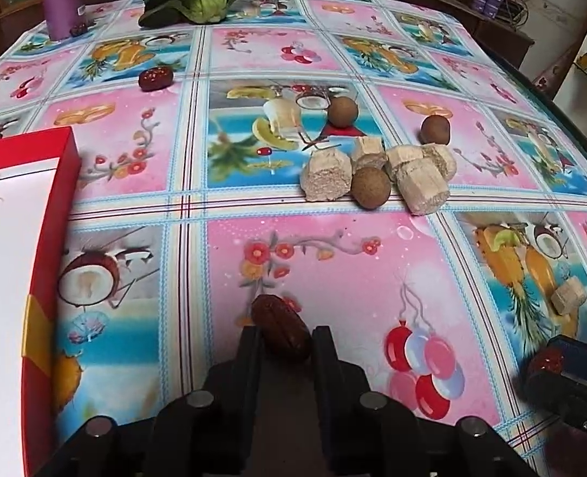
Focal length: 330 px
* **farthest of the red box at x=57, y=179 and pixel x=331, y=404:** red box at x=57, y=179
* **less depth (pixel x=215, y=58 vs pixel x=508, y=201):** pixel x=508, y=201
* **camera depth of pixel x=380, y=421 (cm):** 6.9
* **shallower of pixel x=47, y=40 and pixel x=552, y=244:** pixel x=552, y=244
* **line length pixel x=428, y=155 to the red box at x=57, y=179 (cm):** 20.5
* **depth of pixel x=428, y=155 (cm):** 18.7
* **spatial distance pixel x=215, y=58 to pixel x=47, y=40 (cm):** 30.7
